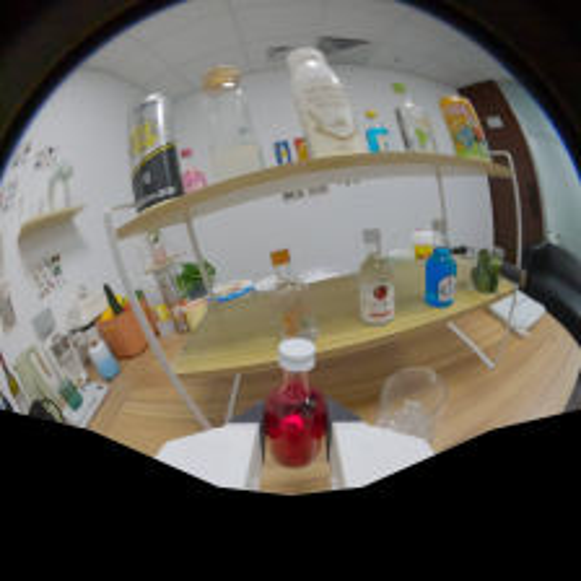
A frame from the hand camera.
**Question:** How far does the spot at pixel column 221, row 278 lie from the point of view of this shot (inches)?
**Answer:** Close to 81.4 inches.

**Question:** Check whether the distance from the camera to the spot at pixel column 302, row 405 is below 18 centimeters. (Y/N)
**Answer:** Y

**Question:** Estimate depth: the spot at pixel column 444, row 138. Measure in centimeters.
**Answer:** About 156.9 centimeters.

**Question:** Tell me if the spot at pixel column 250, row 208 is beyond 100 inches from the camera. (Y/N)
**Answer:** N

